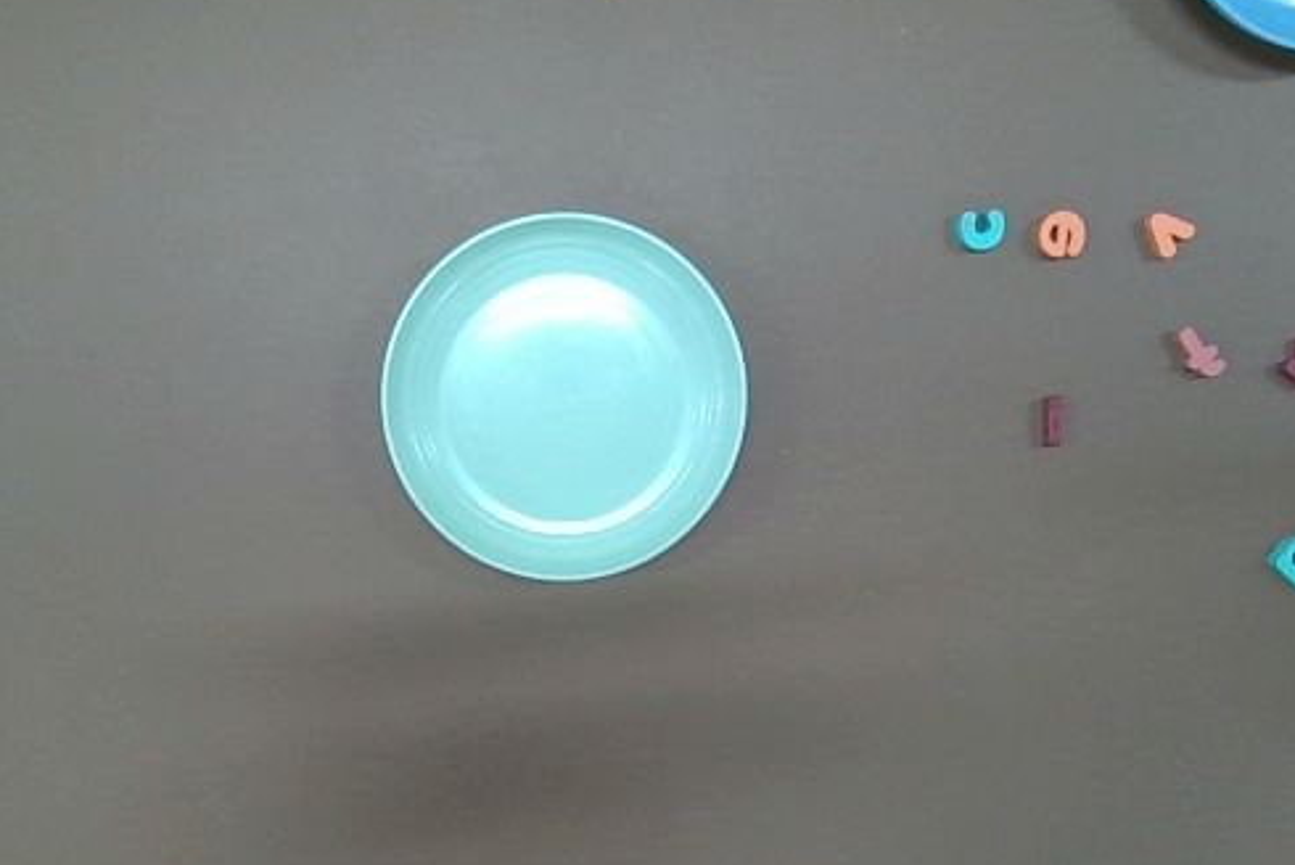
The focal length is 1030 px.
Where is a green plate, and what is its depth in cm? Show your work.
Position in the image: (566, 395)
Edge pixels: (381, 398), (746, 398)
Span in pixels = 746 - 381 = 365 px
Real span ~ 19.8 cm
Depth = focal length * real span / span in pixels = 1030 * 19.8 / 365 = 55.9 cm
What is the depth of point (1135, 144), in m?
0.563
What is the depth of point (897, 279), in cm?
57.1
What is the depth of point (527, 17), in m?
0.548
